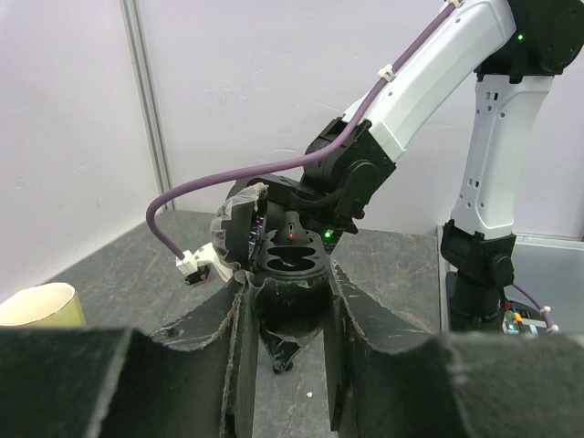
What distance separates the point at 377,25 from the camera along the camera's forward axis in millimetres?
688

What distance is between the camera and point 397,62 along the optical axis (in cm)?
35.2

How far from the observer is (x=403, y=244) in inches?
29.76

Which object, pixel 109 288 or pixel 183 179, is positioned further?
pixel 183 179

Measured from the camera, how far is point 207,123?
894 millimetres

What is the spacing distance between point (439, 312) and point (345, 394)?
20.96 inches

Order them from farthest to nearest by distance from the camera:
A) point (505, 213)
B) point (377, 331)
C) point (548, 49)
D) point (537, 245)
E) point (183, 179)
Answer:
point (183, 179)
point (537, 245)
point (505, 213)
point (548, 49)
point (377, 331)

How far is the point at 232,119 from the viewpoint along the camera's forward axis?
86.8cm

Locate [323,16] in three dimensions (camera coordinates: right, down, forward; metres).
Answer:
(0.053, -0.409, 0.712)

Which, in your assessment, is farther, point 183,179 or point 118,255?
point 183,179

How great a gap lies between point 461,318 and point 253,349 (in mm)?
494

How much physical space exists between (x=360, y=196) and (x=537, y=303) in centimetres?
39.7

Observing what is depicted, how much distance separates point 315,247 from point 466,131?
0.705m

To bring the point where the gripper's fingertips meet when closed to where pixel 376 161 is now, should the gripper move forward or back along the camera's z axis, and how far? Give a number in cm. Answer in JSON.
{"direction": "forward", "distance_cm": 18.7}

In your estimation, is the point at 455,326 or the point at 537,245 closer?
the point at 455,326

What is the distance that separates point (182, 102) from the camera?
893 mm

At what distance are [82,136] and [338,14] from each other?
58.7 centimetres

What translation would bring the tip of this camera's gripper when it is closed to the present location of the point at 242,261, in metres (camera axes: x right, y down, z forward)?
(-0.017, -0.005, -0.030)

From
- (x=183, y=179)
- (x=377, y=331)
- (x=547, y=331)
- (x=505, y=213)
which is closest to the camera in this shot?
(x=377, y=331)

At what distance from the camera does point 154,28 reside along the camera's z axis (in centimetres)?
83.6

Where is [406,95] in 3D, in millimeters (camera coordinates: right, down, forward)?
(102, -117, 333)

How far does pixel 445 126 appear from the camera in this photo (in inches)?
28.66

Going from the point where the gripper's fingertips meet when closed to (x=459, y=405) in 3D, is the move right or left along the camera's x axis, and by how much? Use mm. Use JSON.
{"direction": "right", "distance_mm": 16}

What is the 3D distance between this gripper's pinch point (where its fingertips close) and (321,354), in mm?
373

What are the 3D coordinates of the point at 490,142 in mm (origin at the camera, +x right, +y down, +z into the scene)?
(226, -91, 415)

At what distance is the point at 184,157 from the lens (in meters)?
0.956

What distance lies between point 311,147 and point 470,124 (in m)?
0.495
